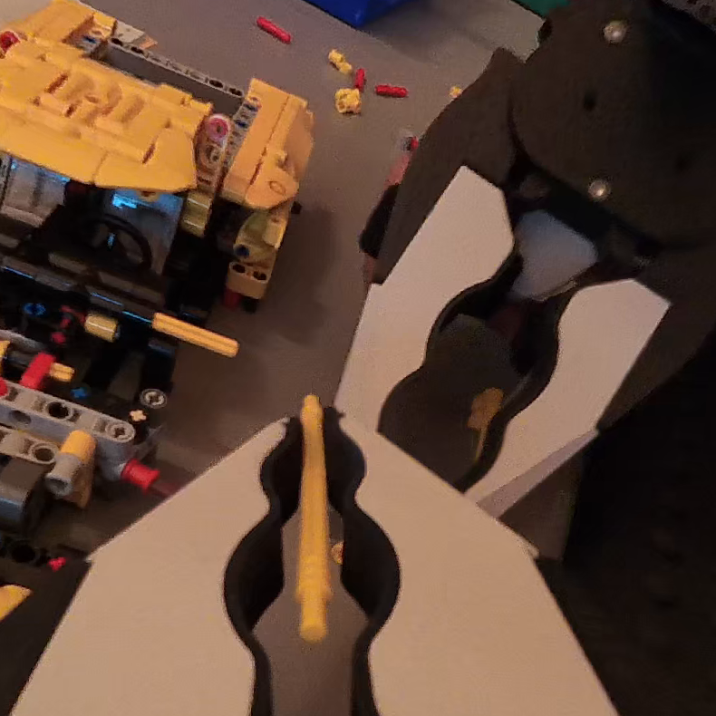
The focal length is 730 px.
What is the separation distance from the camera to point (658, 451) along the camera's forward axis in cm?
28.1

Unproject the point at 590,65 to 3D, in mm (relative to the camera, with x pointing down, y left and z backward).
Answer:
(-75, -62, -219)

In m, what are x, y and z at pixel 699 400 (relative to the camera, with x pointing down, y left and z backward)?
(0.021, -0.143, -0.317)

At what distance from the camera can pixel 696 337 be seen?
8.36 inches

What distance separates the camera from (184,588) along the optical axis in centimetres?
8.5

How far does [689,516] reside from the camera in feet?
0.840

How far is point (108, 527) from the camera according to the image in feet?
0.629

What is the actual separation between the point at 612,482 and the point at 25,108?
22.0cm

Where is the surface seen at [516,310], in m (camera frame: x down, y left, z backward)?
(-0.013, -0.054, -0.262)

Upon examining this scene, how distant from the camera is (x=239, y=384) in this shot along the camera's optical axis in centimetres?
25.3

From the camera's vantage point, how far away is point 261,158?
275mm

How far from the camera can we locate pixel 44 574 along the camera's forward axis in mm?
150

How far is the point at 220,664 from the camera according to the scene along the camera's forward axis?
0.244 ft
